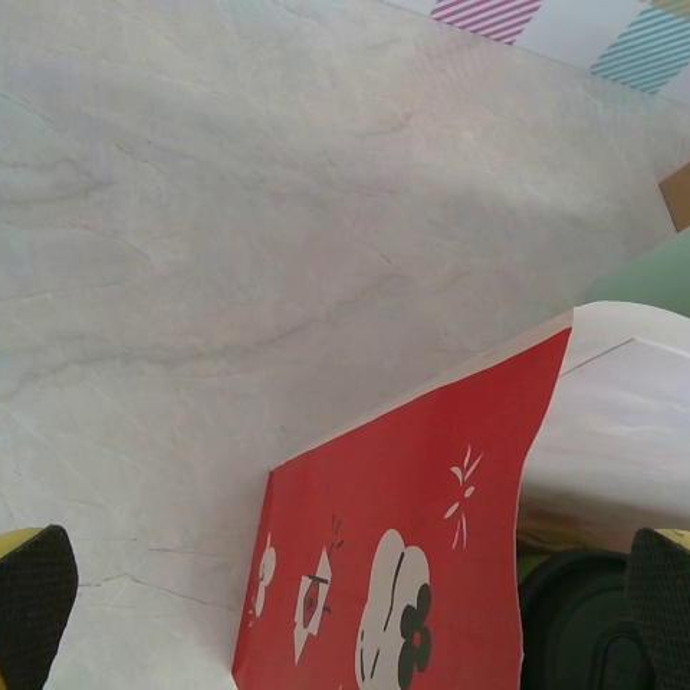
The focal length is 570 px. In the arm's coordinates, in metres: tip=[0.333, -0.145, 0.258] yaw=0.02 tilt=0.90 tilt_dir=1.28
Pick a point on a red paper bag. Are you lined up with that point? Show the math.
Red paper bag: at (381, 588)
Where the gripper would land if it went straight down: (190, 572)
Error right in the picture ≈ 0.027 m
Error up in the picture ≈ -0.006 m
Picture right, in the arm's axes = (cos(yaw), sin(yaw)) = (cos(0.02), sin(0.02)) = (1.000, 0.020)
Picture up, in the arm's axes = (-sin(yaw), cos(yaw)) = (-0.020, 1.000)
Move = error right * picture right + error up * picture up = 0.027 * (1.000, 0.020) + (-0.006) * (-0.020, 1.000) = (0.027, -0.005) m
New position = tip + move = (0.333, -0.145) + (0.027, -0.005) = (0.360, -0.150) m
Length of the move = sqrt(0.027^2 + (-0.005)^2) = 0.027 m
Lined up (within 0.02 m)? 0.027 >= 0.02, so no
